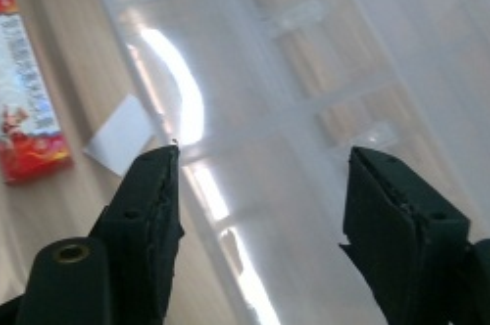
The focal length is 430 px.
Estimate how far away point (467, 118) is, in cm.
34.1
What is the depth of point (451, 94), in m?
0.345
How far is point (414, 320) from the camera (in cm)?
7.5
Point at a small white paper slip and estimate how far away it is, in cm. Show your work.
Location: (116, 145)
Opposite edges: (101, 163), (144, 107)
Apparent size = √((144 - 101)² + (163 - 107)²) = 71 px
Actual size ≈ 4.8 cm
Distance = focal length × actual size / apparent size = 430 × 4.8 / 71 = 29.1 cm
